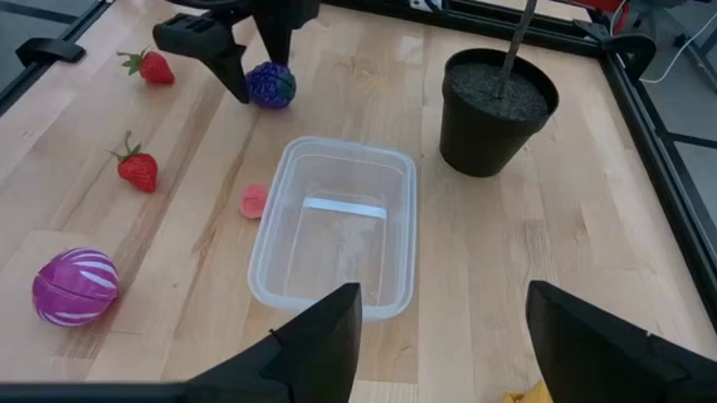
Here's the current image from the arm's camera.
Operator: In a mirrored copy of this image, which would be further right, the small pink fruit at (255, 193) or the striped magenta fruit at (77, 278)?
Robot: the striped magenta fruit
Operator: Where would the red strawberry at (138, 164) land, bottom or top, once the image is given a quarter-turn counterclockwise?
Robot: bottom
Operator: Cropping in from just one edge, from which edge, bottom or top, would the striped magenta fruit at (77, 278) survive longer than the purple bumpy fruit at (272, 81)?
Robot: top
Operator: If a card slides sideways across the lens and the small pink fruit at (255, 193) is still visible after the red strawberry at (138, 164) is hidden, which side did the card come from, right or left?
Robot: left
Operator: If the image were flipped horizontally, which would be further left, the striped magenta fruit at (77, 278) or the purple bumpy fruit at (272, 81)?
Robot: the purple bumpy fruit
